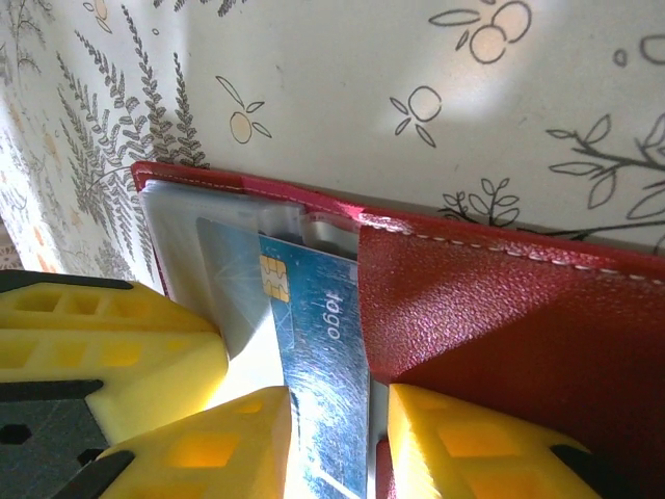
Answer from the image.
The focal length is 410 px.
The distance from the camera to the blue card at (317, 353) is 4 inches.
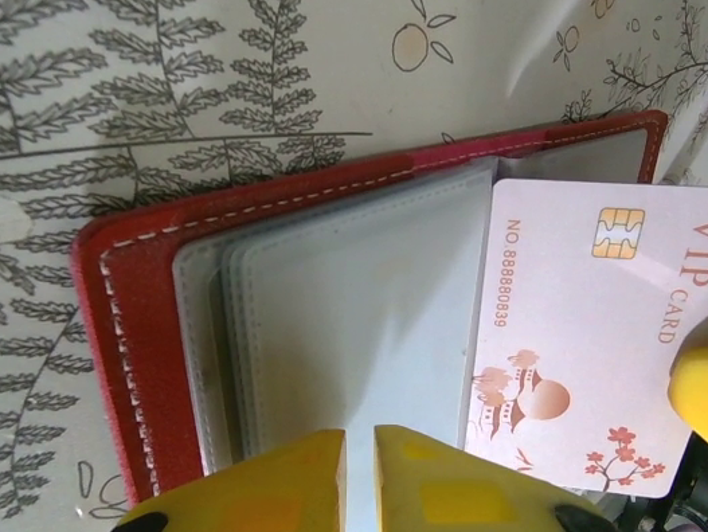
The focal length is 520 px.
The distance from the camera to the red cover at (132, 328) is 3 inches.
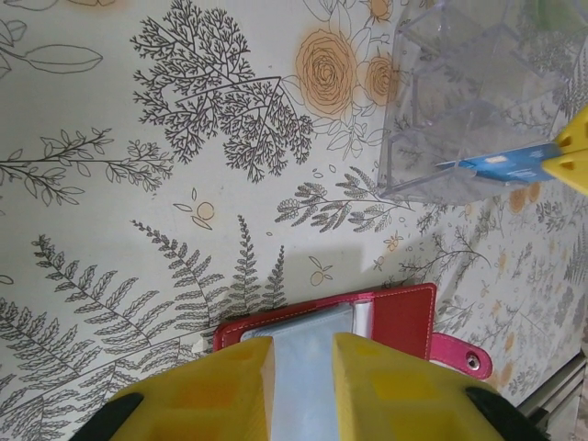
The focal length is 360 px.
The distance from the camera to the blue credit card at (501, 163) is 7 inches.
